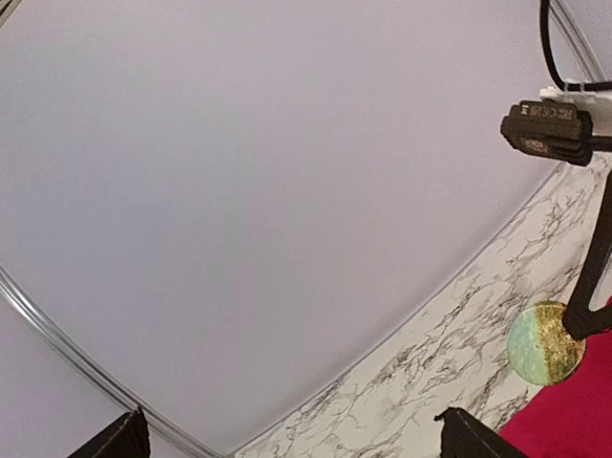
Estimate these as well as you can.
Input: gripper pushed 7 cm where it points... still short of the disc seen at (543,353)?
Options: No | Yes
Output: No
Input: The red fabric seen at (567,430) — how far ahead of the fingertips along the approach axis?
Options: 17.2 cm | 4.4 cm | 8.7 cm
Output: 8.7 cm
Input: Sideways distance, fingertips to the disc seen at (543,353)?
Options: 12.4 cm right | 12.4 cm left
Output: 12.4 cm right
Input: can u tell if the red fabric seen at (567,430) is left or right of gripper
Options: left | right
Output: right
